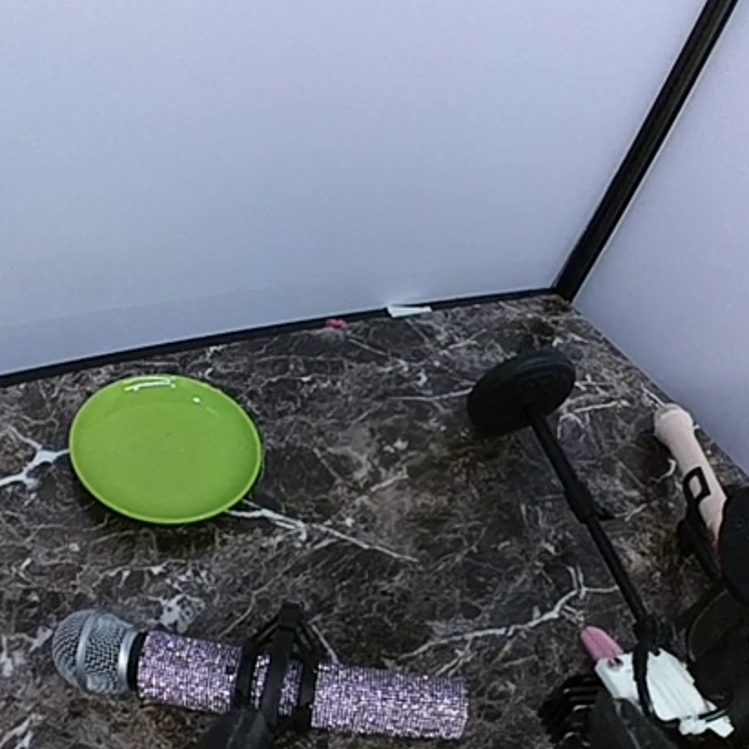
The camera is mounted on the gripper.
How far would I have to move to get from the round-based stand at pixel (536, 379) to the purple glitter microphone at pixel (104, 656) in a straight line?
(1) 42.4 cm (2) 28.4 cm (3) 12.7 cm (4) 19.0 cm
(1)
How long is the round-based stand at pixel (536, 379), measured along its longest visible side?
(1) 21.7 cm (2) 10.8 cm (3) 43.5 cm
(2)
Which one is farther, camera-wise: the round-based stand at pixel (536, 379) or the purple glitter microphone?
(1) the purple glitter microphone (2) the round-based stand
(2)
